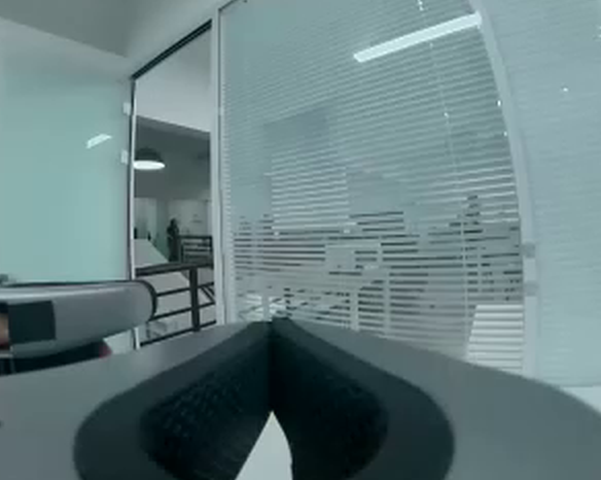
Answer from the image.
Calculate the distance from point (254, 106) to point (192, 36).
(A) 0.4 m
(B) 0.7 m
(B) 0.7 m
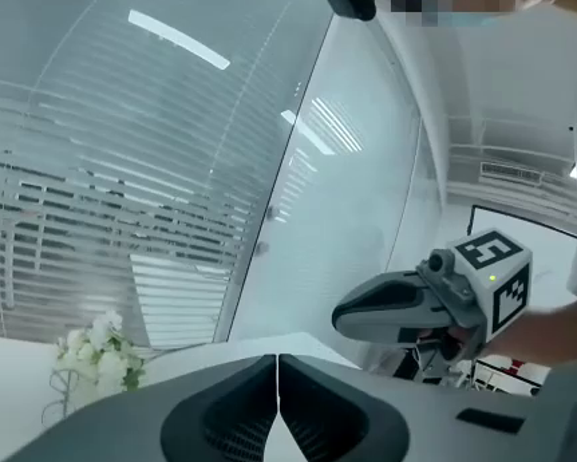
Calculate the distance from point (149, 280) to point (442, 186).
(A) 30.6 m
(B) 7.1 m
(C) 14.7 m
(D) 3.4 m
(D) 3.4 m
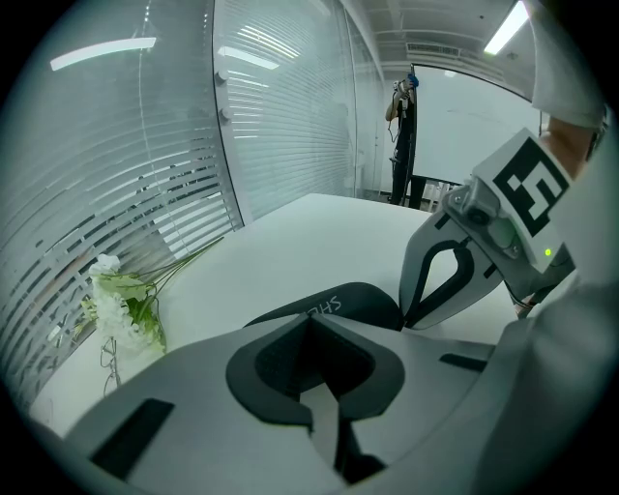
Calculate the distance from point (194, 293) to point (318, 281).
(A) 0.6 m
(B) 0.3 m
(C) 0.1 m
(D) 0.2 m
(D) 0.2 m
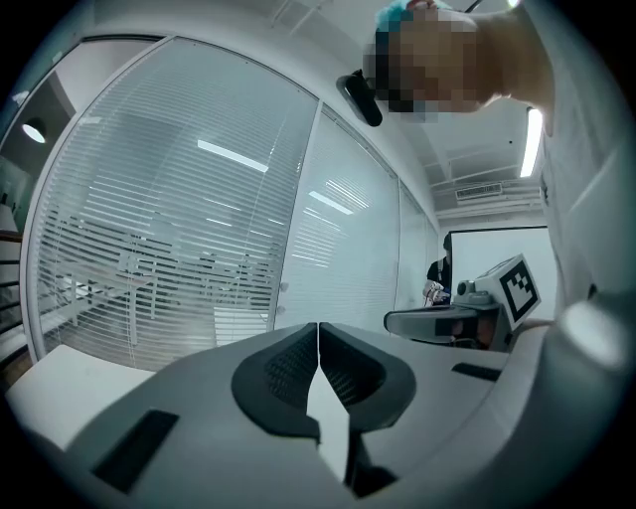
Calculate the distance from point (426, 141) to point (330, 283).
(A) 5.6 m
(B) 2.8 m
(B) 2.8 m
